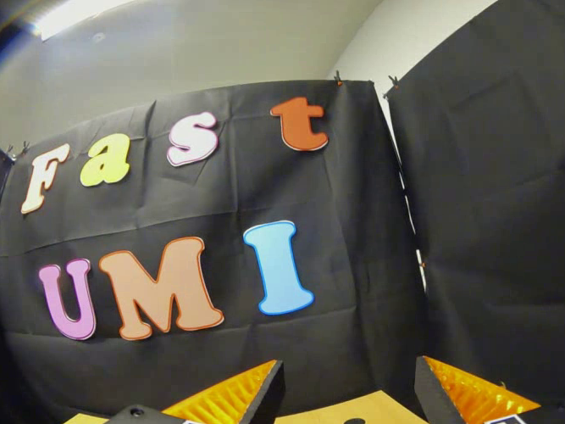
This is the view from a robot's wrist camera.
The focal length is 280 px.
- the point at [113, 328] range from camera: 0.666 m
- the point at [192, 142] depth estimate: 0.935 m
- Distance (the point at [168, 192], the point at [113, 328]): 0.507 m
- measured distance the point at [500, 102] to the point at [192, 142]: 0.957 m
